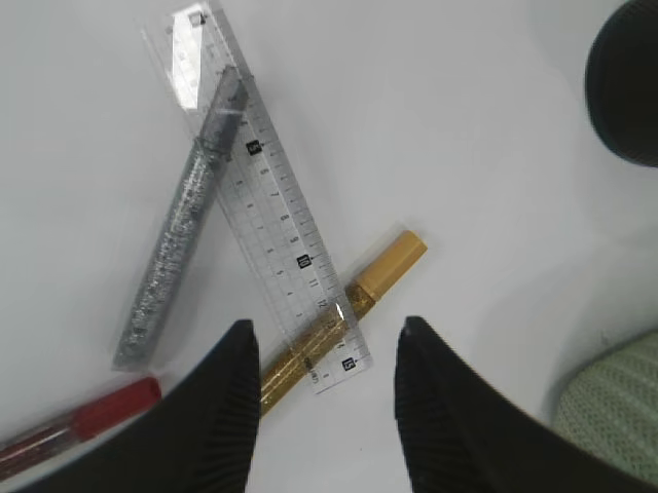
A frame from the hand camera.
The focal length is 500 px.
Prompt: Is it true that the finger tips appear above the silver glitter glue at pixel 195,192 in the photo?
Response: no

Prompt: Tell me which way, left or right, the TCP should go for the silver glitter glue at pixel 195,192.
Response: left

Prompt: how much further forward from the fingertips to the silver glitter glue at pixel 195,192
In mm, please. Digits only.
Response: 89

